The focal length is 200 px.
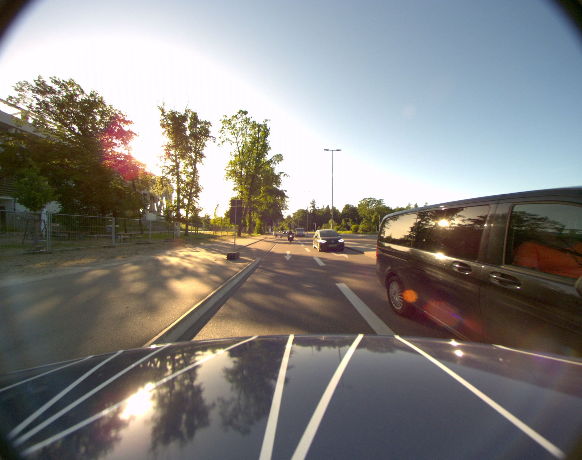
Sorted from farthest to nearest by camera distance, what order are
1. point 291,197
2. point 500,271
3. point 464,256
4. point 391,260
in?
point 291,197 → point 391,260 → point 464,256 → point 500,271

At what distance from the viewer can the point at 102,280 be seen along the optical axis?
612 centimetres

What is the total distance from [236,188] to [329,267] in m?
32.9

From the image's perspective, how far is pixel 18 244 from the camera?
1491cm

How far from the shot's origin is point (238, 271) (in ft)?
25.7

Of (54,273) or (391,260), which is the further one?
(54,273)

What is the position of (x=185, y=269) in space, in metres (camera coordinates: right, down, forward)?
(-4.20, 1.45, 8.01)

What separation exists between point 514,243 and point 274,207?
73050mm

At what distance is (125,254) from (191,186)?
912 inches

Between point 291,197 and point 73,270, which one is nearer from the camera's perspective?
point 73,270

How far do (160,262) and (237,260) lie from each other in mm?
3477

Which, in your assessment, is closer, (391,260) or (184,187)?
(391,260)

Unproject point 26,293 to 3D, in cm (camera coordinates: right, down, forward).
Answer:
(-623, 143, 479)

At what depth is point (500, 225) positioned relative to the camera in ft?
6.12

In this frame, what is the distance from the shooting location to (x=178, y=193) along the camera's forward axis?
1121 inches

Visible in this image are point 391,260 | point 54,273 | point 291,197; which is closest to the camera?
point 391,260

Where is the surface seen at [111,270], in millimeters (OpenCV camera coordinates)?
(-6716, 1408, 7619)

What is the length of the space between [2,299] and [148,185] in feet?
90.8

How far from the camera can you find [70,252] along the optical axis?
11672 millimetres

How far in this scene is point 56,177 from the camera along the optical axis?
21.9 meters

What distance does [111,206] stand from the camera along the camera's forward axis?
25.0 meters

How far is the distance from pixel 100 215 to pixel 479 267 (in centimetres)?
3486

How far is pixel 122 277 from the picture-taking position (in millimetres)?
6503
